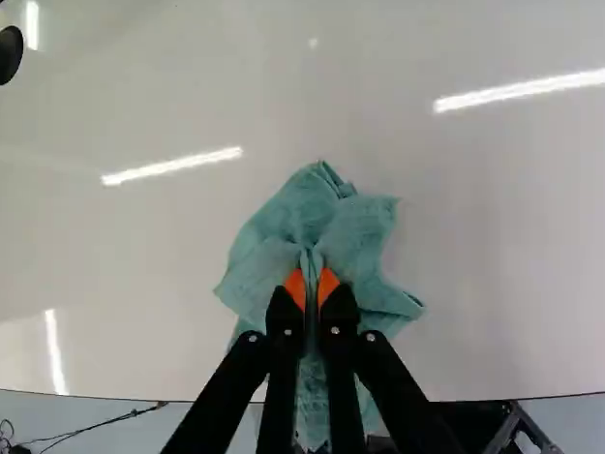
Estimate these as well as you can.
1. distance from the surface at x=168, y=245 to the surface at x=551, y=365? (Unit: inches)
I'd say 13.9 inches.
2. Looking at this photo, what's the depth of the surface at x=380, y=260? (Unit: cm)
Maybe 19.4 centimetres.
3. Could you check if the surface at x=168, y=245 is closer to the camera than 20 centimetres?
no
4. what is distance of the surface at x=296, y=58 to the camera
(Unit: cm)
That's 21.5 centimetres.
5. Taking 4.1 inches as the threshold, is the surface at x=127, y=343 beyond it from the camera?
yes
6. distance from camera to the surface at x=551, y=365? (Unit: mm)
Close to 161 millimetres.
